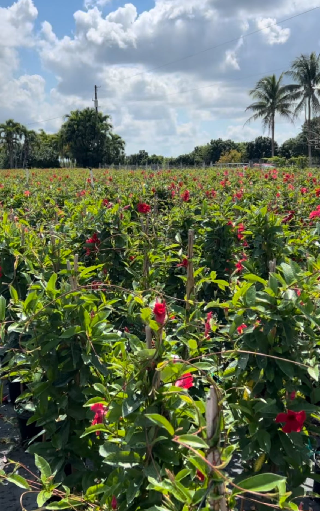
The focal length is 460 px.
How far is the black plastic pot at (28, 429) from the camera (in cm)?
319.1
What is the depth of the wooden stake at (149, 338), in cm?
144.2
